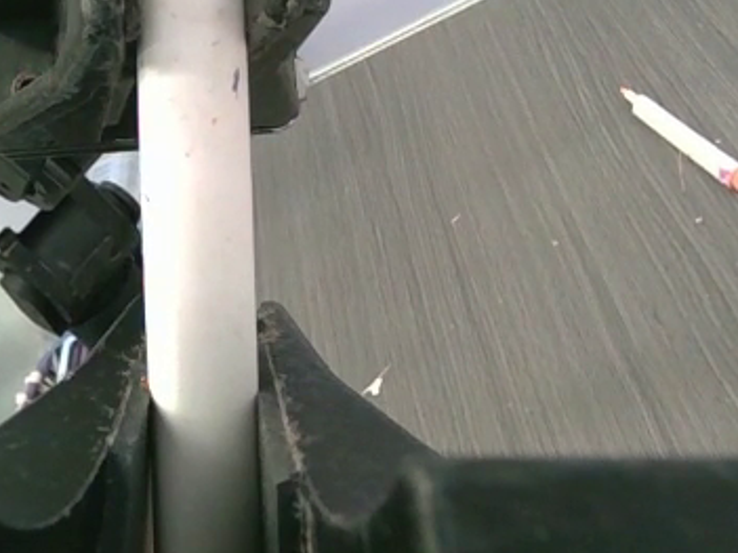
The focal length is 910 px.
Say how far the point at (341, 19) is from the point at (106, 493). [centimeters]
About 76 centimeters, straight-line.
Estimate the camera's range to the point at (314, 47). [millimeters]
Depth: 803 millimeters.
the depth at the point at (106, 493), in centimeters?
Roughly 7 centimeters.
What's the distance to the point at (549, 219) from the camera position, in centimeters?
54 centimeters.
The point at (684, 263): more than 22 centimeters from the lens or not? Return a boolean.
True
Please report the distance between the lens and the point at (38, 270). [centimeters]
About 49 centimeters from the camera.
